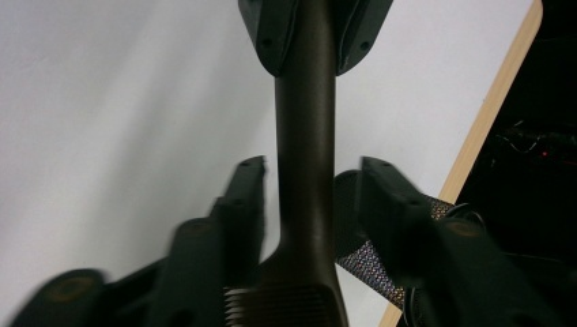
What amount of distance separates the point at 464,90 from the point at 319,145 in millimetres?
317

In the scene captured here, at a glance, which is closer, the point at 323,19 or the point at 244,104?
the point at 323,19

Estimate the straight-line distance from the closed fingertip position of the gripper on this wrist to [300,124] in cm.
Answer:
3.1

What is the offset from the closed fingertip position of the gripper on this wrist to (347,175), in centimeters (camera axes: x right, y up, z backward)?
(4.2, -0.4, -14.0)

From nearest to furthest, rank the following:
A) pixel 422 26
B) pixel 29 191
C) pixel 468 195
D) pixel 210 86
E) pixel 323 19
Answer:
pixel 323 19, pixel 29 191, pixel 210 86, pixel 422 26, pixel 468 195

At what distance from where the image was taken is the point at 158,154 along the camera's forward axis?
16.6 centimetres

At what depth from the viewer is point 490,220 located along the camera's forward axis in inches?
53.05

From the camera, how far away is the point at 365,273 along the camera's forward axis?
0.666 feet

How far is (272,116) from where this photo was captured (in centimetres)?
20.1

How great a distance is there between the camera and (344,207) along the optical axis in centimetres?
22.8

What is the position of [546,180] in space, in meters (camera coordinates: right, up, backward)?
(1.161, -0.079, -1.319)

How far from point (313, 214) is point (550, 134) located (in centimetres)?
165.9

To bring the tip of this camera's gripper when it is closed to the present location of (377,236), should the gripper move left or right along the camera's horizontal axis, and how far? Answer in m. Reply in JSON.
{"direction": "right", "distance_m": 0.017}

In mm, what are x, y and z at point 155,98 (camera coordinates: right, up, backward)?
(-71, 34, -158)

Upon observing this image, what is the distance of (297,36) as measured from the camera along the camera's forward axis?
0.080m

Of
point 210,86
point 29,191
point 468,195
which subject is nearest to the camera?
point 29,191

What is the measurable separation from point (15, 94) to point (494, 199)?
1686mm

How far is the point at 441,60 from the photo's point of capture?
0.294m

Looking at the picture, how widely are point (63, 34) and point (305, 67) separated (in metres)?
0.119

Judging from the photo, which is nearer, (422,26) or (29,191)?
(29,191)

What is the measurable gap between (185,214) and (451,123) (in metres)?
0.300

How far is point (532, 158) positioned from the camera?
4.612 feet

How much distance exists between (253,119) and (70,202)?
11.0 centimetres

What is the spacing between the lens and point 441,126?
324 mm

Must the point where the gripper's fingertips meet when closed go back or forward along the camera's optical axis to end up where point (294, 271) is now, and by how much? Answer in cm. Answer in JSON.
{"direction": "back", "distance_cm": 2.9}

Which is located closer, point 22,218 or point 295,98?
point 295,98

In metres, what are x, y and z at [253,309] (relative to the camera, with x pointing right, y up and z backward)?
(-0.009, -0.038, -0.076)
